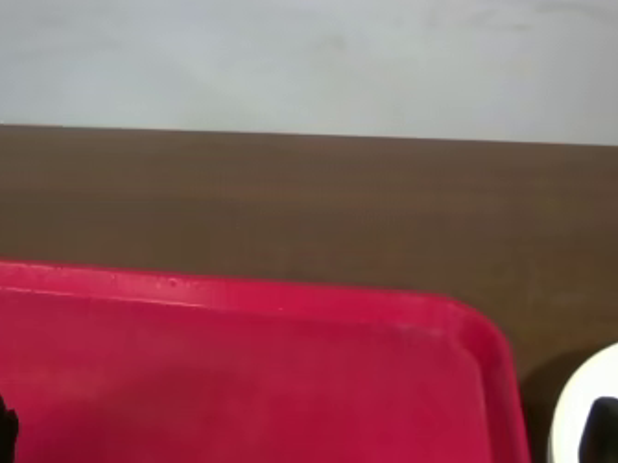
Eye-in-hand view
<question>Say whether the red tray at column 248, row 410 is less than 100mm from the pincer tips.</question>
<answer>No</answer>
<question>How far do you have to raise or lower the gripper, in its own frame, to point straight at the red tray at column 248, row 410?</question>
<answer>Down 153mm</answer>
